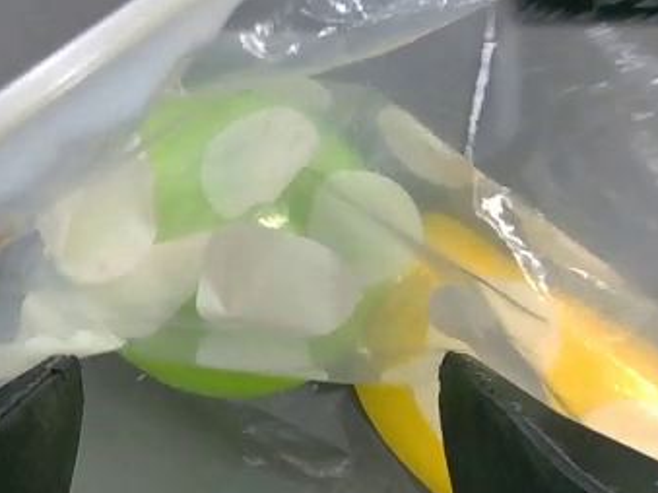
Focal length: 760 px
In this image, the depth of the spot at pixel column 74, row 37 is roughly 255mm.
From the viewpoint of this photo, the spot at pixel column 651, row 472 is 91mm away.
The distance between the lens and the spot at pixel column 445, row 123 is 257mm.
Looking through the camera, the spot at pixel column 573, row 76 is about 264mm away.
